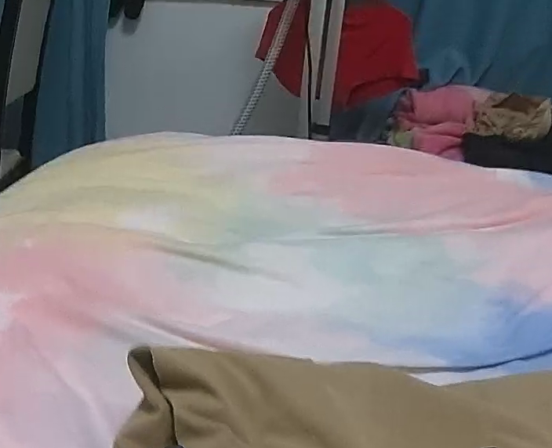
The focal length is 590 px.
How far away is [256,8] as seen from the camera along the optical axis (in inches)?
69.15

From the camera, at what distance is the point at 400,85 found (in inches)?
54.89

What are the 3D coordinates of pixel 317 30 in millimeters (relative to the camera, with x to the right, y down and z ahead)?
(81, -410, 1196)

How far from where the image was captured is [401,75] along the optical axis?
4.551 feet

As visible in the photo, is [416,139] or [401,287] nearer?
[401,287]

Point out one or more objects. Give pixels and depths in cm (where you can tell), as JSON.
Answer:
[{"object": "tripod stand", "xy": [325, 7], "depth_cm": 120.0}, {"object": "pastel tie-dye bed cover", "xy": [329, 273]}, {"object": "tan garment", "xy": [384, 438]}]

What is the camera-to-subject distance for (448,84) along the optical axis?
4.973 ft

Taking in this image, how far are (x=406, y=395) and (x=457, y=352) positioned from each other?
133 millimetres

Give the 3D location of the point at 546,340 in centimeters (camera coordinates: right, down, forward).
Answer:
(20.1, 8.2, 39.8)

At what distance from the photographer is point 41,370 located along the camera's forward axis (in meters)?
0.320

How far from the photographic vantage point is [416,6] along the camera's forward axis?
1.567m

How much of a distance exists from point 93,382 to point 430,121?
50.54 inches

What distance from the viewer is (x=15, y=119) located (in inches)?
63.09

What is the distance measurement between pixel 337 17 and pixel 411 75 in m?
0.227

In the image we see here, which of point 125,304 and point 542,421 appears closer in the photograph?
point 542,421

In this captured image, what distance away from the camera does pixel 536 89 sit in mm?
1628

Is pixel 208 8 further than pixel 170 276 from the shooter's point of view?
Yes

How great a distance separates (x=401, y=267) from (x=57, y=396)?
289mm
